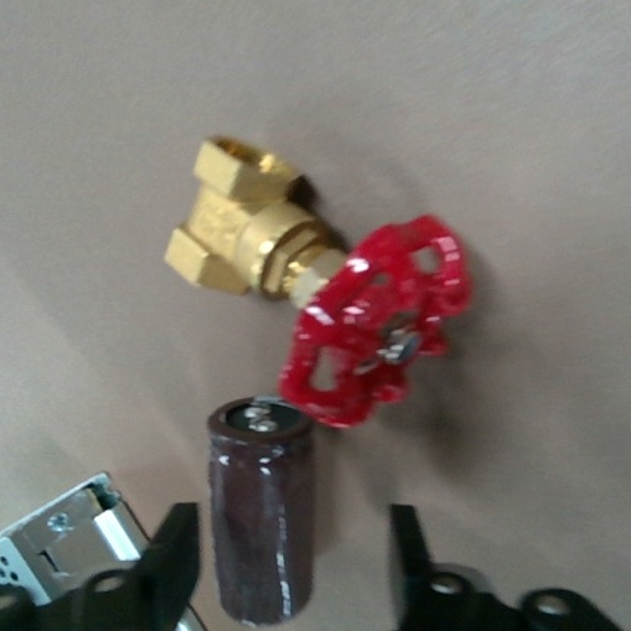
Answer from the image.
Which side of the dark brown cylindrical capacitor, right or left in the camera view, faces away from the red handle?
Left
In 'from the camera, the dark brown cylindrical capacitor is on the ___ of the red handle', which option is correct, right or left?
Left
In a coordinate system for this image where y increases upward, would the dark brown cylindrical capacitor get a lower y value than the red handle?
Yes
